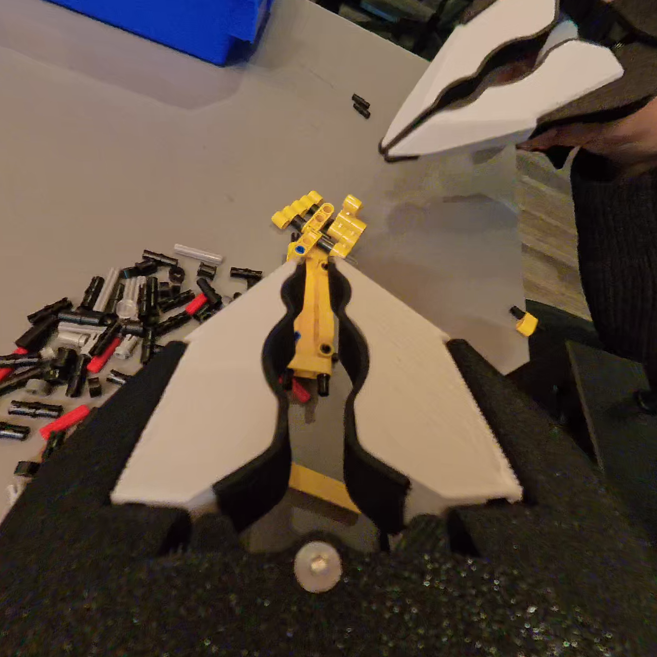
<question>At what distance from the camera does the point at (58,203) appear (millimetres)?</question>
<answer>194 mm</answer>
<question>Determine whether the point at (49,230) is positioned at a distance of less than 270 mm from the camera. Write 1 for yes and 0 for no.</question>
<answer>1</answer>
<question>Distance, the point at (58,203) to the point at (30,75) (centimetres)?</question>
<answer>10.2 cm</answer>
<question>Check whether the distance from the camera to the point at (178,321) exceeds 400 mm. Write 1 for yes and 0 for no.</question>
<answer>0</answer>
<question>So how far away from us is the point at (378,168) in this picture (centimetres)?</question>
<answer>29.3 cm</answer>
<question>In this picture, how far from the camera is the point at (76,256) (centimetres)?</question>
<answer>18.4 cm</answer>
